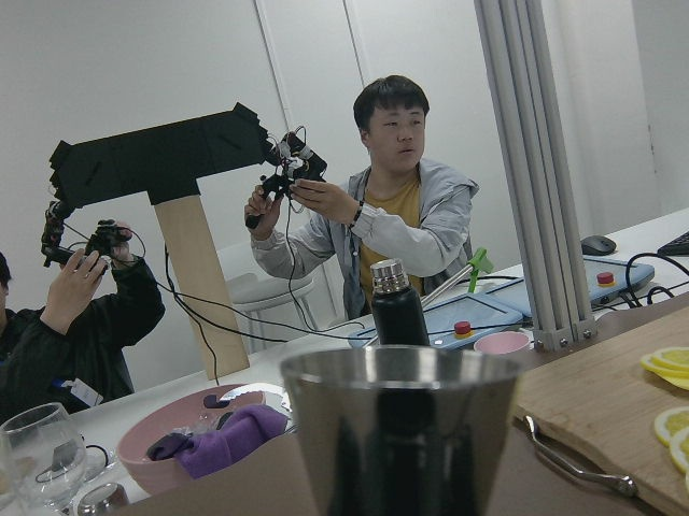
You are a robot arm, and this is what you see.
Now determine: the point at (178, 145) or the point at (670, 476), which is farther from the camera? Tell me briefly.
The more distant is the point at (178, 145).
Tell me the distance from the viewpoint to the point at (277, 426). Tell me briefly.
It's about 61.6 cm away.
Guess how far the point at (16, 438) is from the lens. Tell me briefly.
It's 51.4 cm away.
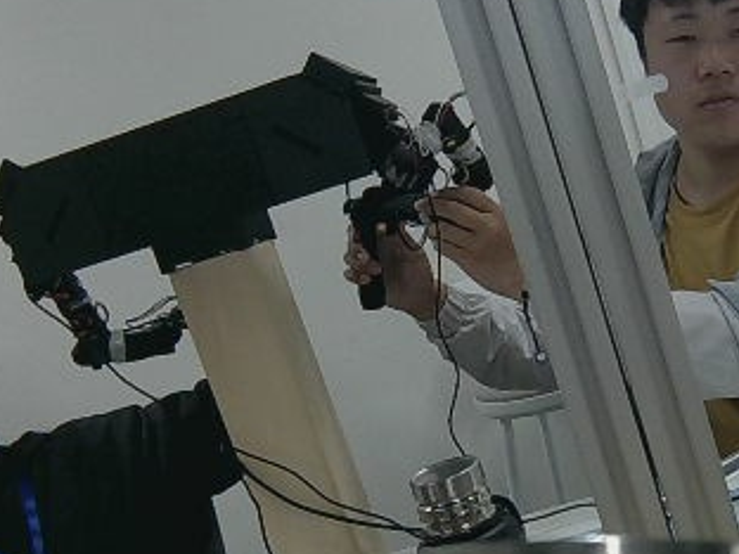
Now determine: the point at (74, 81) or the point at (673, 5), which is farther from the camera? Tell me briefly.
The more distant is the point at (74, 81).
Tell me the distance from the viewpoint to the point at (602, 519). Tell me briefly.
It's about 50.6 cm away.
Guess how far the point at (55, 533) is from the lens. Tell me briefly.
It's 146.6 cm away.
